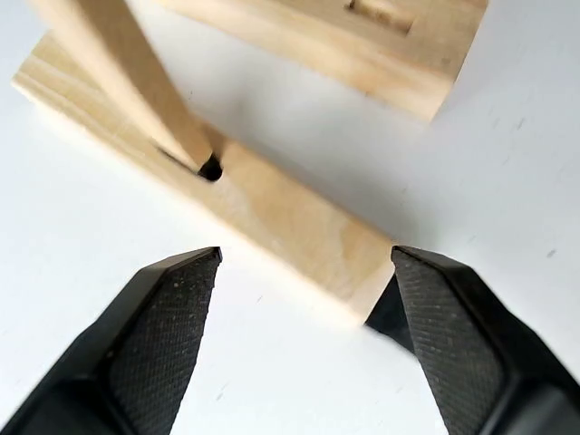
What is the distance between the camera and pixel 268,388?

approx. 11.7cm

Is pixel 410,297 at a shallower depth than pixel 372,64? Return a boolean.

true

Estimate depth: pixel 359,174.

approx. 15.2cm

At what distance from the camera does pixel 431,20 appear?

approx. 14.7cm

Next, the distance between pixel 359,174 and pixel 268,388.

approx. 11.5cm

Find the real distance, not the image one, between pixel 372,64 and pixel 431,20.

approx. 3.9cm

Say the depth of pixel 283,378.

approx. 11.8cm

